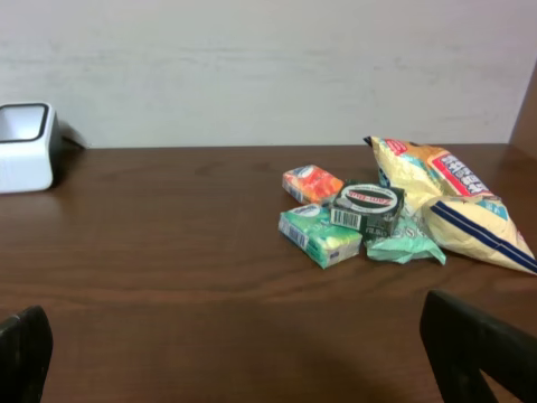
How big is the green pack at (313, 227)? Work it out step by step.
Real span ≈ 7.6 cm
Edges: (293, 209), (348, 257)
Span in the image = sqrt((348 - 293)^2 + (257 - 209)^2) = 73 px
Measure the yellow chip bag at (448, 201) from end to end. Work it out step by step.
Real span ≈ 19.5 cm
Edges: (387, 139), (516, 269)
Span in the image = sqrt((516 - 387)^2 + (269 - 139)^2) = 183 px
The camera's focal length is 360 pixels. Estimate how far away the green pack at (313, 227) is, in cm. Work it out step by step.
Depth = focal length * real span / span in the image = 360 * 7.6 / 73 = 37.5 cm
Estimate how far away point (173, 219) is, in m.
0.43
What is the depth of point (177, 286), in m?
0.34
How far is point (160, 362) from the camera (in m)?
0.27
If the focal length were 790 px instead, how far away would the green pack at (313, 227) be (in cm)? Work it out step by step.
Depth = focal length * real span / span in the image = 790 * 7.6 / 73 = 82.2 cm
